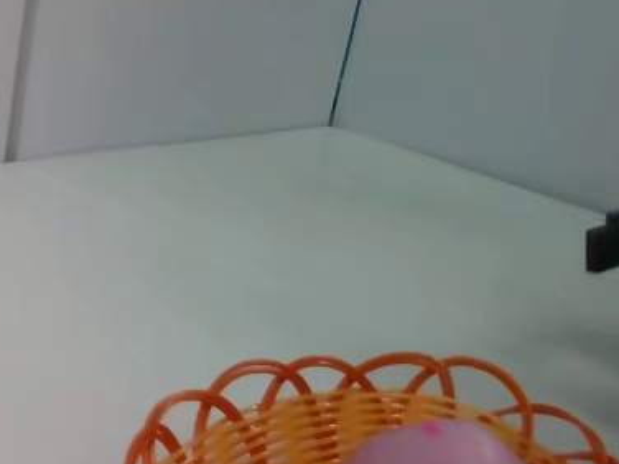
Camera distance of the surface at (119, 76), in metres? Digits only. 0.66
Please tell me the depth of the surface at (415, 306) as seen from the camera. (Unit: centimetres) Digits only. 54
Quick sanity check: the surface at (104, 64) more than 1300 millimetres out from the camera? No
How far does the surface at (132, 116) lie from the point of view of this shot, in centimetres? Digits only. 69
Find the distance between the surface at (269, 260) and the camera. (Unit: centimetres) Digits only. 56
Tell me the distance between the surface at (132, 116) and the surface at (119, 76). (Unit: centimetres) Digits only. 3
